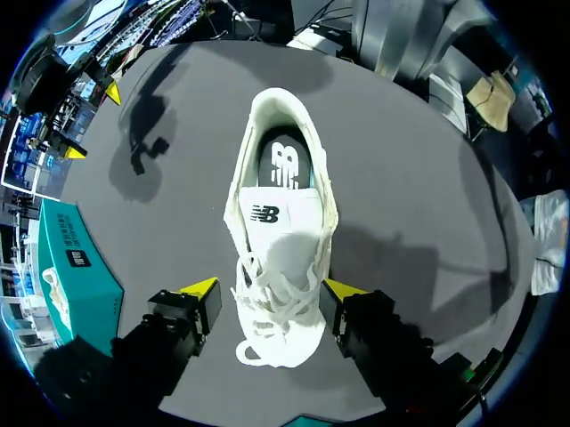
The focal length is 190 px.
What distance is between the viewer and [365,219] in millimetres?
224

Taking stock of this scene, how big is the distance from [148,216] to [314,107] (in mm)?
326

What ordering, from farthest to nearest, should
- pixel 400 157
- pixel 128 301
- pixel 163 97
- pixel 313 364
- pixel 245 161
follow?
pixel 163 97 > pixel 128 301 > pixel 400 157 > pixel 313 364 > pixel 245 161

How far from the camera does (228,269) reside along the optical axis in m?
0.24

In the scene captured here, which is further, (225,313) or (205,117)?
(205,117)

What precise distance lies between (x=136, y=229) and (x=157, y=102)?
287 mm

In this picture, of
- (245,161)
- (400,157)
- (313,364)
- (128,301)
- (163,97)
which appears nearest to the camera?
(245,161)

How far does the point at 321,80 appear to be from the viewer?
26.1 cm

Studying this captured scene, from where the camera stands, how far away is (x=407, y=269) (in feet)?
0.67

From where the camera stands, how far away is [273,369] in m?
0.21

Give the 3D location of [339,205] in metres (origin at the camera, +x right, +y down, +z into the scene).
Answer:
(0.077, -0.010, 0.231)

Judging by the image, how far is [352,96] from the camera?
0.25m

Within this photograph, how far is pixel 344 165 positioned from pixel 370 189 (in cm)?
4.8

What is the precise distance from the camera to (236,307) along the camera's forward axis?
22.8cm

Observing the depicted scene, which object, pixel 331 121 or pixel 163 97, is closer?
pixel 331 121

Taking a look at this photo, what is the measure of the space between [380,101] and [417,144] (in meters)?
0.09

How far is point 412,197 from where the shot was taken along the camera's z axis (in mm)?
217

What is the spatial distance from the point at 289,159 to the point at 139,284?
0.33 meters

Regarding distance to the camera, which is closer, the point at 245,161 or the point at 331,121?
the point at 245,161

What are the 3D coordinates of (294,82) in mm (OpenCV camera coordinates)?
(26, -224, 266)

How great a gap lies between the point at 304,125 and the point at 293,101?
0.02 m

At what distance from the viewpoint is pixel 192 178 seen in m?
0.26

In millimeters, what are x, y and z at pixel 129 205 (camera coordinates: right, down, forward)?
(-286, -14, 277)
